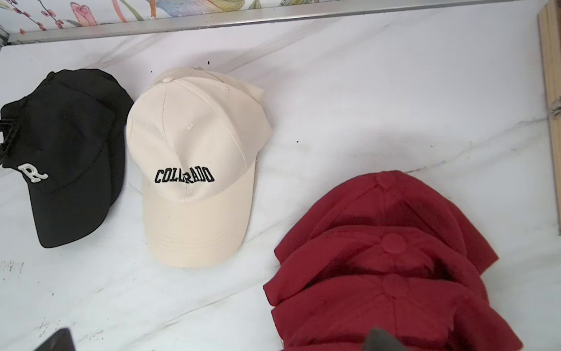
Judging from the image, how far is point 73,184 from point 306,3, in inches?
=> 18.3in
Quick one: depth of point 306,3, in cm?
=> 50.3cm
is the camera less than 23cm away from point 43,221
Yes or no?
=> no
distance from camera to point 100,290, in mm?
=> 391mm
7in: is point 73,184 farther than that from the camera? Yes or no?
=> yes
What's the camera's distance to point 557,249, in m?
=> 0.351m
